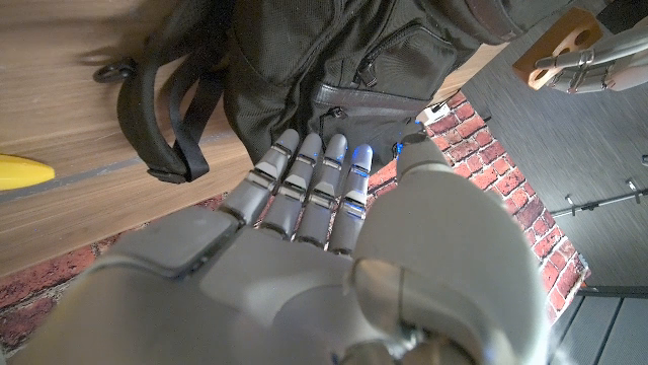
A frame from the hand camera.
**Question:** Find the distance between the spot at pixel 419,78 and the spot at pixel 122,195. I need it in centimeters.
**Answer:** That's roughly 50.6 cm.

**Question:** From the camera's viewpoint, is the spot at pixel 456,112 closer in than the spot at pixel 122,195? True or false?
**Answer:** false

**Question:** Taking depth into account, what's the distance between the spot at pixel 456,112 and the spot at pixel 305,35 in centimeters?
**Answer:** Around 107.8 cm, point to point.

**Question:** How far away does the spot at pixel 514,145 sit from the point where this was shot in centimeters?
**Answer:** I'd say 182.4 cm.

